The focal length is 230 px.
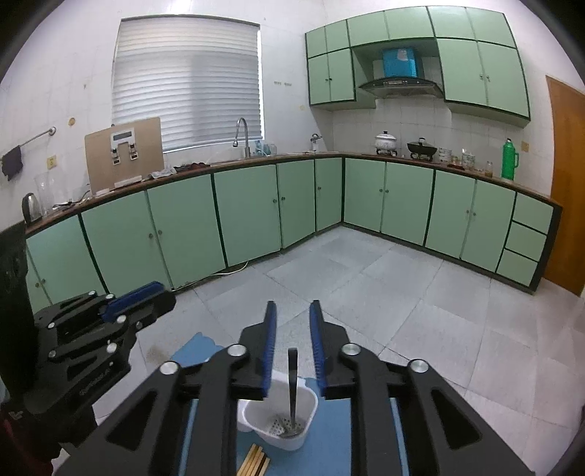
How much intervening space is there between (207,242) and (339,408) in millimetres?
1341

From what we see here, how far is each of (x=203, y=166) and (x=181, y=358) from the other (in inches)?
50.51

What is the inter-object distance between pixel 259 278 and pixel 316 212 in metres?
0.872

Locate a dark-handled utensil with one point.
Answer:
[292,380]

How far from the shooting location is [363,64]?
173.9cm

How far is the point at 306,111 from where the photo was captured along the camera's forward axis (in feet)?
7.457

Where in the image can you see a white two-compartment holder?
(289,443)

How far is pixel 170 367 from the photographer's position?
0.202ft

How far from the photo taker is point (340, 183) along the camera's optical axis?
2.208 metres

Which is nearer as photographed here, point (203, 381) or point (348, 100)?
point (203, 381)

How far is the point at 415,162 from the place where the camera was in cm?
158.3

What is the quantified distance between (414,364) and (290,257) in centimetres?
177.3

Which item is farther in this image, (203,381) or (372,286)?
(372,286)

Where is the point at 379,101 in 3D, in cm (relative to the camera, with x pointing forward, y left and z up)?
(202.8, -99.3, 168.4)

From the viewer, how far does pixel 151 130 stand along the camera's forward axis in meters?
1.096

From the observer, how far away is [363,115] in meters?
2.247

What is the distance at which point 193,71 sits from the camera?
133.6 centimetres

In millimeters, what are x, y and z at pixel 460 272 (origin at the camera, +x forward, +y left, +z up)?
(1445, -1359, -191)

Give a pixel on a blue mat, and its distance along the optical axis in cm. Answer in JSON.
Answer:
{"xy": [329, 439], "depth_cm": 24.2}

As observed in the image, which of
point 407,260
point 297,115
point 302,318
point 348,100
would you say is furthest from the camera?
point 297,115
